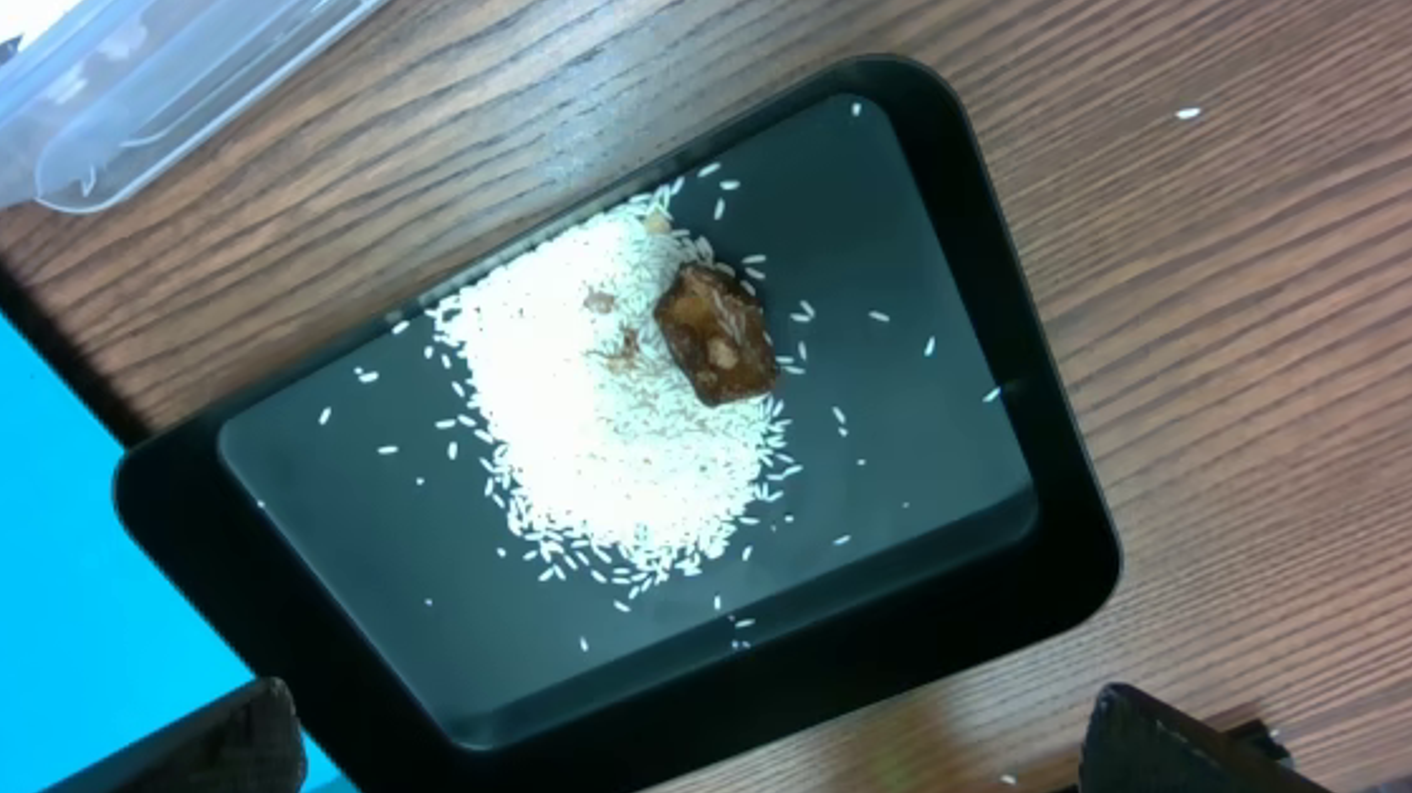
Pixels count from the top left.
How broad is the small brown food scrap at pixel x=708, y=314 (centimeters)? 2.9 cm
The small brown food scrap at pixel x=708, y=314, length end to end (centimeters)? 4.4 cm
